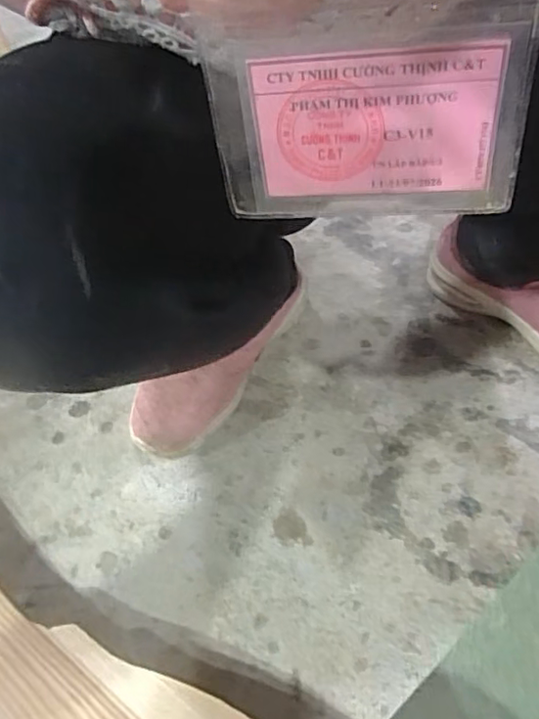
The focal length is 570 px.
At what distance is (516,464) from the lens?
46.4 centimetres

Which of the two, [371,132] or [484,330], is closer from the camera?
[371,132]

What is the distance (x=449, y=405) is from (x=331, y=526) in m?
0.153

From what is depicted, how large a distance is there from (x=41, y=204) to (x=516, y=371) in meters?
0.466

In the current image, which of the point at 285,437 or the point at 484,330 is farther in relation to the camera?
the point at 484,330

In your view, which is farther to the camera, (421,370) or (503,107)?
(421,370)

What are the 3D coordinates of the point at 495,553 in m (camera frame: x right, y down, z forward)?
(0.160, 0.135, 0.419)

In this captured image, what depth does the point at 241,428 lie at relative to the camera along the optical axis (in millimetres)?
510

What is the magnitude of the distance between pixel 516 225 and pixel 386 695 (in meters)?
0.315

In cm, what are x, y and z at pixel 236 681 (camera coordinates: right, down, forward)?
(-2.0, 19.9, 38.0)

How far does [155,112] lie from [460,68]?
0.365ft

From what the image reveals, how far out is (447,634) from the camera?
1.277 ft

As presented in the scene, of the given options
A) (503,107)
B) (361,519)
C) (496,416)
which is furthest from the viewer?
(496,416)

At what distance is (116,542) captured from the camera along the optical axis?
45.1 cm

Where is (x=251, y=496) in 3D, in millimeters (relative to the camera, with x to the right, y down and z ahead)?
(-14, 107, 466)

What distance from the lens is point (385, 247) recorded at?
66.8 cm

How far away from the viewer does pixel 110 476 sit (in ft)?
1.605

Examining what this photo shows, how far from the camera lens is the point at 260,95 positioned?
0.180 meters

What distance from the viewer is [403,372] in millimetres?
539

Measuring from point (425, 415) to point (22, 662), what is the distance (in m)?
0.340

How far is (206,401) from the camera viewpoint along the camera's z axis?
1.594 ft

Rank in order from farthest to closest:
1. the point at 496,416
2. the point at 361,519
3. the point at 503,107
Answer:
the point at 496,416
the point at 361,519
the point at 503,107

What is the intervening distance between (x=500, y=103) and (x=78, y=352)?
0.160 meters
